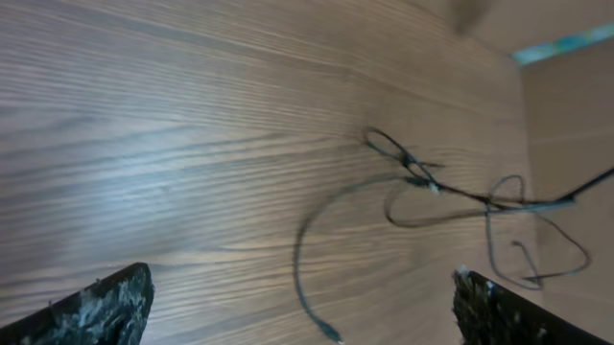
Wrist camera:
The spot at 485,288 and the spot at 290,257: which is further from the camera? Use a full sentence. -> Checking the spot at 485,288 against the spot at 290,257, the farther from the camera turns out to be the spot at 290,257.
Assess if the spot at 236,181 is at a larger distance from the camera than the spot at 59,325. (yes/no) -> yes
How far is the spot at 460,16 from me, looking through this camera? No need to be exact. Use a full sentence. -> Along the camera's viewing axis, the spot at 460,16 is 24 inches out.
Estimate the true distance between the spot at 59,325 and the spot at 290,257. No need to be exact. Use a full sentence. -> Measured in 3D, the distance from the spot at 59,325 to the spot at 290,257 is 12 inches.
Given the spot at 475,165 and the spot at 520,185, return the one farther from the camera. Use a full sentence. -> Out of the spot at 475,165 and the spot at 520,185, the one further from the camera is the spot at 520,185.
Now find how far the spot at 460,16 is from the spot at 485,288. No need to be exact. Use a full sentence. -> In the real scene, the spot at 485,288 and the spot at 460,16 are separated by 27 inches, point to point.
